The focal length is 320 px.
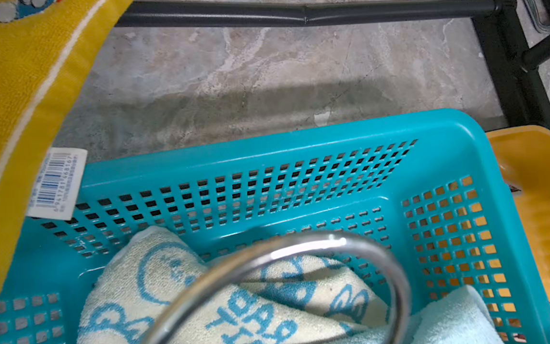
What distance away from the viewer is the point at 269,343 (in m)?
0.220

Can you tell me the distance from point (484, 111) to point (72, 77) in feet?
1.339

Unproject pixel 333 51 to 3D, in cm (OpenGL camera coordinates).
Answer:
(6.6, 12.1, -35.1)

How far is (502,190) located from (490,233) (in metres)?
0.034

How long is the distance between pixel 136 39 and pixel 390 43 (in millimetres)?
265

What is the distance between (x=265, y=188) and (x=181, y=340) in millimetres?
110

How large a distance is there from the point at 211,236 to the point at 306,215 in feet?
0.275

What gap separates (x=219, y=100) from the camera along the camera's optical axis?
31.5 cm

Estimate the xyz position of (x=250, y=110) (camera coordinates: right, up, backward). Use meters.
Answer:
(-0.021, 0.054, -0.317)

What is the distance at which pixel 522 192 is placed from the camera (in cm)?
33.7

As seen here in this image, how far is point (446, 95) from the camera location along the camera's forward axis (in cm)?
36.6

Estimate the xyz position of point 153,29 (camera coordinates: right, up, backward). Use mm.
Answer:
(-108, 121, -320)

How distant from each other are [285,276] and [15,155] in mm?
175

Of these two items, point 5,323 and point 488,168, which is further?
point 488,168

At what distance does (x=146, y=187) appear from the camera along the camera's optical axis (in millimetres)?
193

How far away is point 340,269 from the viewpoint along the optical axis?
264 mm

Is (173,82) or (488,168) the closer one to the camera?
(488,168)

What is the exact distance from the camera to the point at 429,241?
27.8cm

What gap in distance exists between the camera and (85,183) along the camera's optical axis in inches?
7.07

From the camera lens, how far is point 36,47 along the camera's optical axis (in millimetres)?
188

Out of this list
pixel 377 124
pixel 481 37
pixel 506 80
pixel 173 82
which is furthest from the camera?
pixel 481 37

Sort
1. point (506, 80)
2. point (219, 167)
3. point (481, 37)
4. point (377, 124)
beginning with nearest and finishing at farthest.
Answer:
point (219, 167)
point (377, 124)
point (506, 80)
point (481, 37)

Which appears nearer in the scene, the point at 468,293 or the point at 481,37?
the point at 468,293
